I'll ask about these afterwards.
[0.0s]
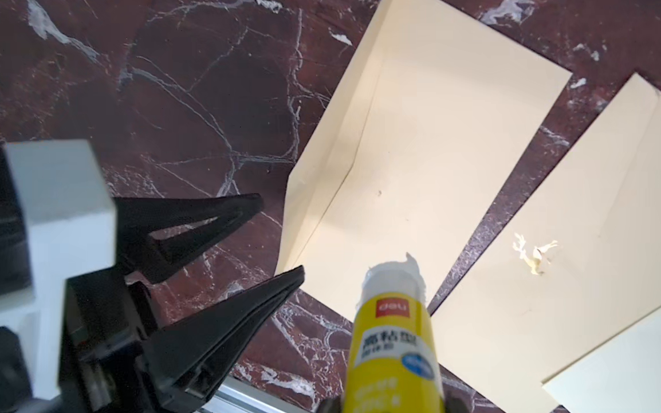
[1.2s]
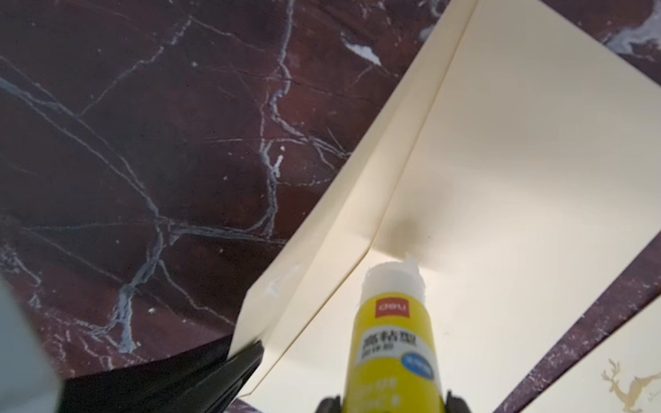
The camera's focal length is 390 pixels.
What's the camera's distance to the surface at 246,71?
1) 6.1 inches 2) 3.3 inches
1

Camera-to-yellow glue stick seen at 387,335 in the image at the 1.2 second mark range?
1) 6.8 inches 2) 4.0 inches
2

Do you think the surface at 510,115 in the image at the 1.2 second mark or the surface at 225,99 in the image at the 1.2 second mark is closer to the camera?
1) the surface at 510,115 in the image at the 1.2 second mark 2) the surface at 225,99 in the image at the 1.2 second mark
1

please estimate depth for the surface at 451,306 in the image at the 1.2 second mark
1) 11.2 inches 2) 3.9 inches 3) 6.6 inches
3

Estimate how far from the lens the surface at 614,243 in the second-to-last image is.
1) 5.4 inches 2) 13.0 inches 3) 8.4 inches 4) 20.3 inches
3

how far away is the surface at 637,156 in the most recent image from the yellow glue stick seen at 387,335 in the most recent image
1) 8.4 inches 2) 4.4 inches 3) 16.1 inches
2

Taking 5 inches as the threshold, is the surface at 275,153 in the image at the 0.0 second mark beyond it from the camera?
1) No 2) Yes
2

